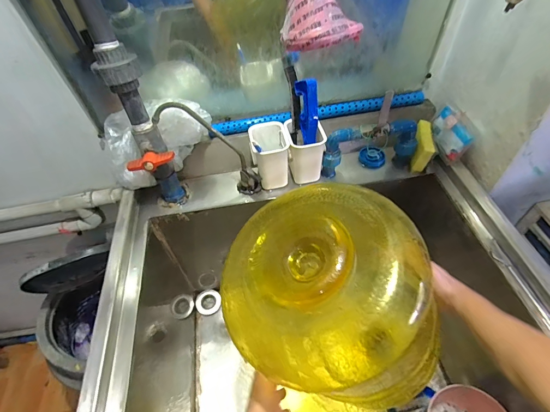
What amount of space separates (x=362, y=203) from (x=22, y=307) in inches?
63.74

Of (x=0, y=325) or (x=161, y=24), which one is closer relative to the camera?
(x=161, y=24)

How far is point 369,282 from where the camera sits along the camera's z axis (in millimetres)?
325

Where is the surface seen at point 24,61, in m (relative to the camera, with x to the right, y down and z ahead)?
(-0.458, -0.265, 0.579)

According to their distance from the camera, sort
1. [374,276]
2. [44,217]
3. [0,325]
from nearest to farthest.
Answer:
[374,276] < [44,217] < [0,325]

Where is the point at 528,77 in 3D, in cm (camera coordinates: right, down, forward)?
(40.5, -20.6, 50.4)

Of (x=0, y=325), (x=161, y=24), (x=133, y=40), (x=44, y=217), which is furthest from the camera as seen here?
(x=0, y=325)

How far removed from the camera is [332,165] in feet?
2.186

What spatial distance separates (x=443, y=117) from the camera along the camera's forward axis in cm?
68.2

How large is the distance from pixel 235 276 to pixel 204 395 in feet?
1.878

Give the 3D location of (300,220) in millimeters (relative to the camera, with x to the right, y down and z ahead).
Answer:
(32, 18, 401)

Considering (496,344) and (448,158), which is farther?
(448,158)

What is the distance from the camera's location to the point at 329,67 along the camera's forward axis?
657 mm

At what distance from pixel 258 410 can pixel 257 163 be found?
40.9cm

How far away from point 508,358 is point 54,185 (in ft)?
3.110

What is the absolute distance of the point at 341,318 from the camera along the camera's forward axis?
318 millimetres

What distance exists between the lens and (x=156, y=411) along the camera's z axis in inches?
31.62

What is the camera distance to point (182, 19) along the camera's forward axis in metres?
1.165

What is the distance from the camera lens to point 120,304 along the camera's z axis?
1.712ft

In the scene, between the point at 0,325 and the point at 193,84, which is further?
the point at 0,325

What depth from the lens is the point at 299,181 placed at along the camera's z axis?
0.679m

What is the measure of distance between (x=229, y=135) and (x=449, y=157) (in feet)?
1.548

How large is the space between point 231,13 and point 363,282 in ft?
3.356
